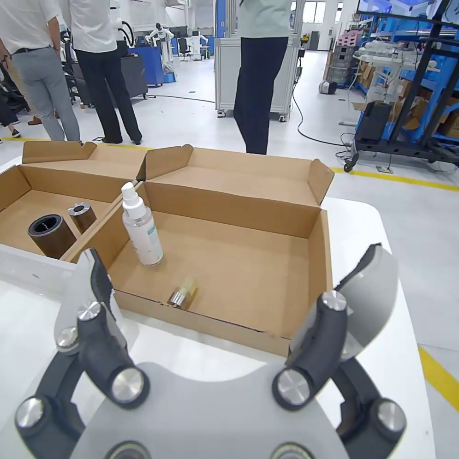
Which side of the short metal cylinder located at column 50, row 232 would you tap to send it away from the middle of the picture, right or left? right
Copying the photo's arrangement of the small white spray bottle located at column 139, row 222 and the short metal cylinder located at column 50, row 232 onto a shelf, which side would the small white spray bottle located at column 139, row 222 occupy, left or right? right
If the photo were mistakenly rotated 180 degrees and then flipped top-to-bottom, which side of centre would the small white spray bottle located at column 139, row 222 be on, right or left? right
